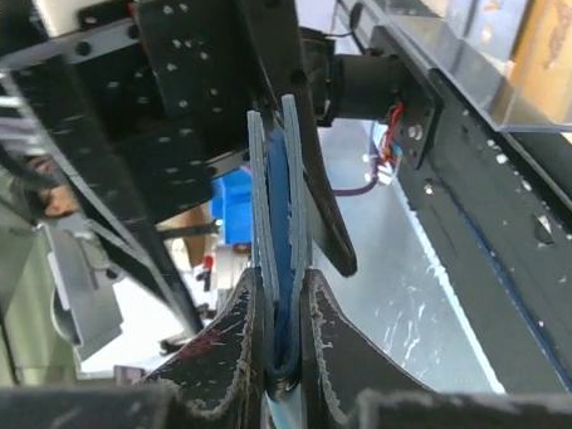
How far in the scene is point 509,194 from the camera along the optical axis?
1.150ft

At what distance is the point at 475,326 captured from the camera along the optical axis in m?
0.38

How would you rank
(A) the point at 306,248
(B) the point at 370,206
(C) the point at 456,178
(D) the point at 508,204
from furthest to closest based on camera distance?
1. (B) the point at 370,206
2. (C) the point at 456,178
3. (D) the point at 508,204
4. (A) the point at 306,248

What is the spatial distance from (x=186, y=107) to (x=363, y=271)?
17.59 inches

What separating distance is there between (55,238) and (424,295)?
53.8 cm

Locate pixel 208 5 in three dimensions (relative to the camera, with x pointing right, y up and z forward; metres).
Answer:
(-0.030, 0.081, 0.209)

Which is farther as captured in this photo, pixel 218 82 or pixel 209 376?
pixel 218 82

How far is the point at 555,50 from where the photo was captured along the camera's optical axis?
26.3 cm

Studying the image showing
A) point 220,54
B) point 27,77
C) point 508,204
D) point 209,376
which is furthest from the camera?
point 508,204

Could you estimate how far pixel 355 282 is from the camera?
26.65 inches

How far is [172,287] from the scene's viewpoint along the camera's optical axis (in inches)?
8.07

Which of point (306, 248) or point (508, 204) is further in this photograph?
point (508, 204)

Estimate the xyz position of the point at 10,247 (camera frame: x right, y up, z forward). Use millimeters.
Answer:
(-2166, -256, 4340)

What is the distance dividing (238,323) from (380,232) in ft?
1.64

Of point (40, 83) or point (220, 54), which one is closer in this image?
point (40, 83)

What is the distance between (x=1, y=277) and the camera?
4.48 m

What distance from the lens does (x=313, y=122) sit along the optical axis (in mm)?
225

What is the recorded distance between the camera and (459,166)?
418mm

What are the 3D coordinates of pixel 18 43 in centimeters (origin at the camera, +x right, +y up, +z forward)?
(-12.4, 8.0, 25.4)

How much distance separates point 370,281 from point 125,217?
0.45 metres

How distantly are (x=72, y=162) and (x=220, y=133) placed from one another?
6.7cm

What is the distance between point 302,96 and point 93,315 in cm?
71.2

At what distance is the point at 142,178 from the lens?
0.765 ft
